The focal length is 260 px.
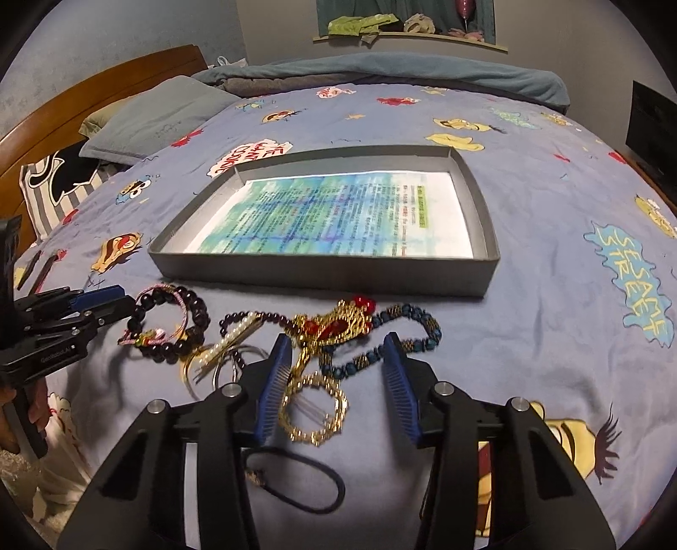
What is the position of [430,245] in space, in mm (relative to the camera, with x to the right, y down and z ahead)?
(76, -25, 195)

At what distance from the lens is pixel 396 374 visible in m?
0.095

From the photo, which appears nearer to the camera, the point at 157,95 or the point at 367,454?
the point at 367,454

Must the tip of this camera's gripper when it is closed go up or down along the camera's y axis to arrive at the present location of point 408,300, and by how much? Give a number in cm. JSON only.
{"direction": "up", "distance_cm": 2.2}

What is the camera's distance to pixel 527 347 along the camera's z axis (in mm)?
116

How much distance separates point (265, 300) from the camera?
7.30 inches

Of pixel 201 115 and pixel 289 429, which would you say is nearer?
pixel 289 429

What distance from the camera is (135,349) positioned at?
173 millimetres

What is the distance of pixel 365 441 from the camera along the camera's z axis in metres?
0.111

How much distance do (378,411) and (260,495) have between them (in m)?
0.084

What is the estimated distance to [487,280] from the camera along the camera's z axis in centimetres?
14.0

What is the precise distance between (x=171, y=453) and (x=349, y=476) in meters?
0.088

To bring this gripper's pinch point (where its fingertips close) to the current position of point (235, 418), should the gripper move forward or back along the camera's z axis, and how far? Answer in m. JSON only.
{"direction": "back", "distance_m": 0.062}

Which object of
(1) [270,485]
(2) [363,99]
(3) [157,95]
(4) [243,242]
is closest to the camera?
(1) [270,485]

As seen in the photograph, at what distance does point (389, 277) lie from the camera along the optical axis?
15.6 centimetres

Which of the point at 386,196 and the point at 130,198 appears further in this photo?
the point at 130,198

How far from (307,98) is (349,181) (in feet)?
2.290

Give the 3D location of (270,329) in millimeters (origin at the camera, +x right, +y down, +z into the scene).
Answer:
(-43, 35, 169)

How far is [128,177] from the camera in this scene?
20.45 inches

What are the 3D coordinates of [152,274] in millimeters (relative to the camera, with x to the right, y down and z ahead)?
(-201, -3, 237)

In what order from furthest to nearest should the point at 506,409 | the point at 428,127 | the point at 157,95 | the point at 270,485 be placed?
the point at 157,95, the point at 428,127, the point at 270,485, the point at 506,409

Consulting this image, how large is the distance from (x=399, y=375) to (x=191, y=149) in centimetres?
70.3

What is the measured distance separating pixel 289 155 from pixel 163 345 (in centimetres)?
26.2

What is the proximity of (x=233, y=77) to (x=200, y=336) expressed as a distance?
4.531ft

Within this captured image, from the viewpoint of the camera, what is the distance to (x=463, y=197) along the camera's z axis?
8.45 inches

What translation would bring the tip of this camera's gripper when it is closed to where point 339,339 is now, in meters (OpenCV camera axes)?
(0.002, -0.002, 0.014)

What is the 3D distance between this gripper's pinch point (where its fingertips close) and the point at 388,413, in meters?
0.043
